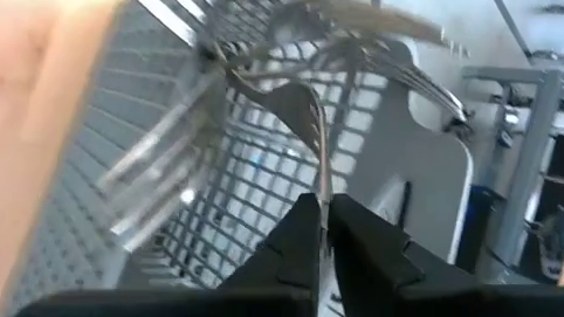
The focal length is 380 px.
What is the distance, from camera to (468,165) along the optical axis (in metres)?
0.149

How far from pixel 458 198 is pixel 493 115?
2.787 m

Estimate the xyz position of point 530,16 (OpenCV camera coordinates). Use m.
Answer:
(1.933, -1.100, 2.854)

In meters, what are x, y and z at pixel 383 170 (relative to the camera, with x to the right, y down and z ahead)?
(0.045, 0.005, 0.167)

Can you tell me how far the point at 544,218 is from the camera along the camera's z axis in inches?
123.38

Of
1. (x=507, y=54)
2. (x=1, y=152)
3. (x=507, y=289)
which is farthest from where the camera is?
(x=507, y=54)

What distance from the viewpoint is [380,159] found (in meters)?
0.168

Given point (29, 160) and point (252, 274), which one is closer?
point (252, 274)

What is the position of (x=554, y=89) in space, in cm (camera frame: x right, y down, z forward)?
(149.4, -37.9, 203.4)

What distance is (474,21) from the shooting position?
2296mm

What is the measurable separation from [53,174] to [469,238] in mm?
2037

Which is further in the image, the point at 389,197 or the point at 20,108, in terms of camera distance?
the point at 20,108

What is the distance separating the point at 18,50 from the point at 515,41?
331.2 cm

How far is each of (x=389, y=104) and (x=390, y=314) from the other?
0.411ft

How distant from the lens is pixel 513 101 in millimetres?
2345

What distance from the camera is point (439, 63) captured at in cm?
214.7

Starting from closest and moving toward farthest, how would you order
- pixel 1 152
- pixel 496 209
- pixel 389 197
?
pixel 389 197, pixel 1 152, pixel 496 209

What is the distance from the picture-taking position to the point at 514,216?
6.657 ft

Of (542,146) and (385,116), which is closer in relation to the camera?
(385,116)

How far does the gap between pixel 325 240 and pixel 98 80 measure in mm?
183

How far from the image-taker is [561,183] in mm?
3137

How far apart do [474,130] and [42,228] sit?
274.4 centimetres

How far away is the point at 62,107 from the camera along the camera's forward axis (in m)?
0.224
